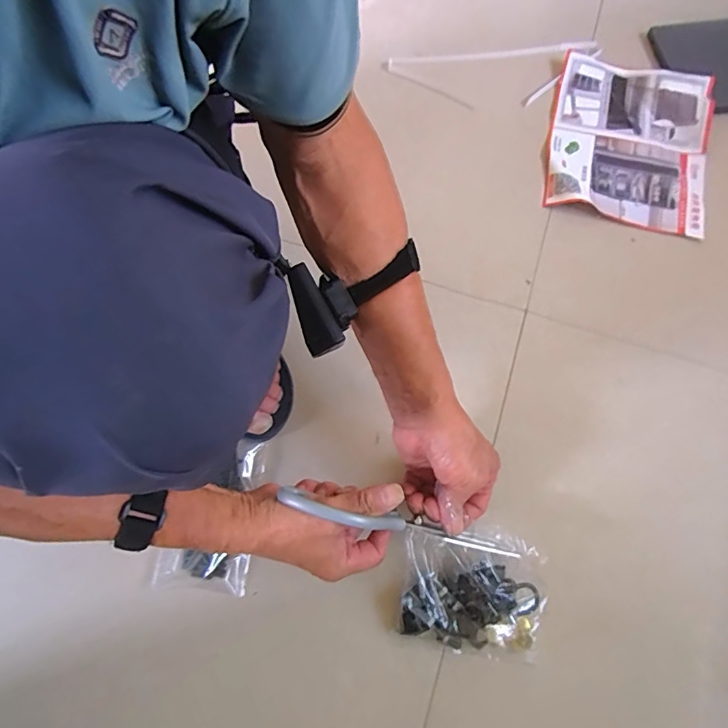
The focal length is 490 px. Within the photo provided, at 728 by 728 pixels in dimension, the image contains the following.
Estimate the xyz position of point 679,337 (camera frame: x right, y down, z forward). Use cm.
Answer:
(36.2, -3.1, 56.1)

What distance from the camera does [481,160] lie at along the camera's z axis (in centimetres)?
66.6

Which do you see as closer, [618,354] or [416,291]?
[416,291]

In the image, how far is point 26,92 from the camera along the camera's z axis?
0.701 ft

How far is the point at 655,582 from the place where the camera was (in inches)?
18.18

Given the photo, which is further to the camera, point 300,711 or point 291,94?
point 300,711

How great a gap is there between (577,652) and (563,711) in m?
0.05

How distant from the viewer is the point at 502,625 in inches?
16.36

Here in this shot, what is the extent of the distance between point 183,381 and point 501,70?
77.9cm

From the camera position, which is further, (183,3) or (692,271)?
(692,271)

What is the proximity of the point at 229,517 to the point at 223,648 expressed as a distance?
16.8 cm

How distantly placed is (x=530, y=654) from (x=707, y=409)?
32.0cm

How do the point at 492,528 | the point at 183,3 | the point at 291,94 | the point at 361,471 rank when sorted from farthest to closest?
the point at 361,471 > the point at 492,528 > the point at 291,94 > the point at 183,3

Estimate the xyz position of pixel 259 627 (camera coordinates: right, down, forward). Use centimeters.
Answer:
(-9.6, 24.1, 44.6)

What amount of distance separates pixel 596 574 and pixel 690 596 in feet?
0.28

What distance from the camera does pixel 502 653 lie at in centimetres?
43.1

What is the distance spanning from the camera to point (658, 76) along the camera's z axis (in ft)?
2.27

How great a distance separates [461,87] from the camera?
0.72 metres

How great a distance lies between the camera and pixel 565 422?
523mm

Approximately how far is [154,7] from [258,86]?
0.08 meters

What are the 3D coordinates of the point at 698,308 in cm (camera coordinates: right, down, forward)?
(39.3, -6.5, 57.3)

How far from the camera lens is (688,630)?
0.45 meters

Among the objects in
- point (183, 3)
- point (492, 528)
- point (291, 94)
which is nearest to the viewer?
point (183, 3)
